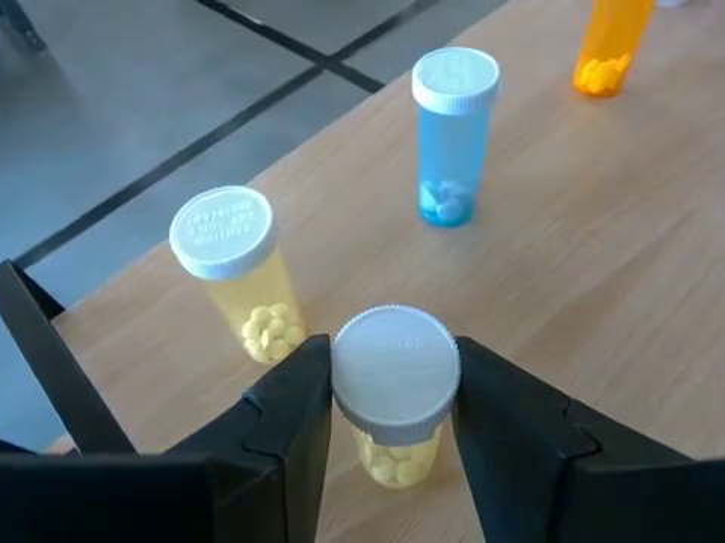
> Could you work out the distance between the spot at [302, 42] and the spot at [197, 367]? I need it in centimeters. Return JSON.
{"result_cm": 211.4}
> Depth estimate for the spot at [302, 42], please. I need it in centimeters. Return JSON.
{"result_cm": 202.7}
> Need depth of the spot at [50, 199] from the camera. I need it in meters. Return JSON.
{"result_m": 1.652}
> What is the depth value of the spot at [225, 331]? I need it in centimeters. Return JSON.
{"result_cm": 17.2}
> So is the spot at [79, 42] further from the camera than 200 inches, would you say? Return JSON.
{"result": false}
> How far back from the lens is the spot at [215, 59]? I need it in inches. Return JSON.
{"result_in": 79.6}
